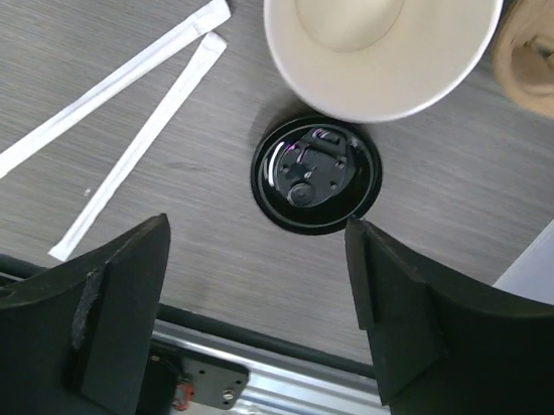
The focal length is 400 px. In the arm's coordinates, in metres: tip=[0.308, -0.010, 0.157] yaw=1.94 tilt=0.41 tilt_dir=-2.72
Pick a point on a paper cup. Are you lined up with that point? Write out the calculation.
Paper cup: at (380, 22)
Going straight down, the gripper lands at: (267, 111)
Gap right in the image ~ 0.067 m
Gap up in the image ~ 0.061 m
Image right, in the arm's axes = (cos(yaw), sin(yaw)) = (cos(1.94), sin(1.94)) = (-0.361, 0.933)
Image up, in the arm's axes = (-sin(yaw), cos(yaw)) = (-0.933, -0.361)
Move = gap right * image right + gap up * image up = 0.067 * (-0.361, 0.933) + 0.061 * (-0.933, -0.361) = (-0.081, 0.040) m
Target = tip + move = (0.308, -0.010) + (-0.081, 0.040) = (0.227, 0.030) m
Length of the move = sqrt((-0.081)**2 + 0.040**2) = 0.090 m
Lined up (within 0.02 m)? 0.090 >= 0.02, so no
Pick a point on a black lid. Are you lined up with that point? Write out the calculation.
Black lid: at (317, 165)
Going straight down, the gripper lands at: (267, 111)
Gap right in the image ~ 0.037 m
Gap up in the image ~ -0.036 m
Image right, in the arm's axes = (cos(yaw), sin(yaw)) = (cos(1.94), sin(1.94)) = (-0.361, 0.933)
Image up, in the arm's axes = (-sin(yaw), cos(yaw)) = (-0.933, -0.361)
Move = gap right * image right + gap up * image up = 0.037 * (-0.361, 0.933) + (-0.036) * (-0.933, -0.361) = (0.020, 0.048) m
Target = tip + move = (0.308, -0.010) + (0.020, 0.048) = (0.328, 0.038) m
Length of the move = sqrt(0.020**2 + 0.048**2) = 0.052 m
Lined up (within 0.02 m)? 0.052 >= 0.02, so no
